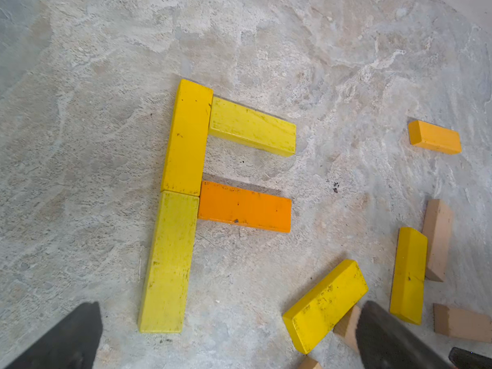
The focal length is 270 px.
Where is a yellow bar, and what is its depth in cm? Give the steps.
Position in the image: (162, 311)
Edge pixels: (149, 260), (189, 267)
Span in pixels = sqrt((189 - 149)^2 + (267 - 260)^2) = 41 px
True span: about 2.8 cm
Distance from the camera = focal length * true span / span in pixels = 270 * 2.8 / 41 = 18.4 cm
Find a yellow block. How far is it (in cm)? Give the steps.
Position in the image: (310, 319)
Edge pixels: (291, 338), (360, 270)
Span in pixels = sqrt((360 - 291)^2 + (338 - 270)^2) = 97 px
True span: about 8.7 cm
Distance from the camera = focal length * true span / span in pixels = 270 * 8.7 / 97 = 24.2 cm
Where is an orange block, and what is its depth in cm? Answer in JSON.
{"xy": [227, 205], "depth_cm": 21.4}
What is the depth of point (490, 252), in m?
0.369
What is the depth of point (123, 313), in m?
0.181
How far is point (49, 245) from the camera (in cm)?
17.2
